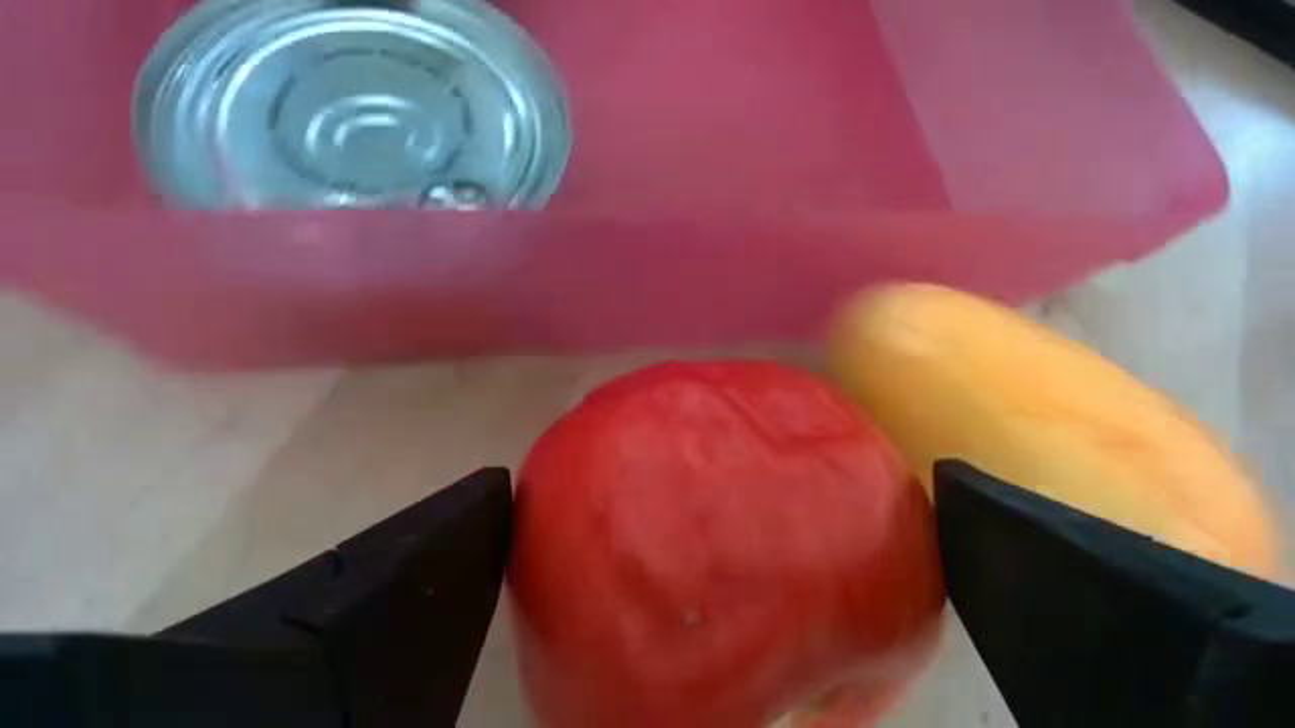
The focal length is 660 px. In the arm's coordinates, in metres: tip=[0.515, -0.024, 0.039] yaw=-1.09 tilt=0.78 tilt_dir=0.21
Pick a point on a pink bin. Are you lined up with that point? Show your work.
Pink bin: at (834, 144)
Where the gripper would land, going straight down: (713, 485)
Offset right in the image ≈ 0.052 m
Offset up in the image ≈ 0.110 m
Image right, in the arm's axes = (cos(yaw), sin(yaw)) = (cos(-1.09), sin(-1.09)) = (0.462, -0.887)
Image up, in the arm's axes = (-sin(yaw), cos(yaw)) = (0.887, 0.462)
Move = offset right · image right + offset up · image up = 0.052 · (0.462, -0.887) + 0.110 · (0.887, 0.462) = (0.122, 0.005) m
Target = tip + move = (0.515, -0.024) + (0.122, 0.005) = (0.637, -0.019) m
Distance to move = √(0.122² + 0.005²) = 0.122 m
Lined up (within 0.02 m)? 0.122 ≥ 0.02, so no
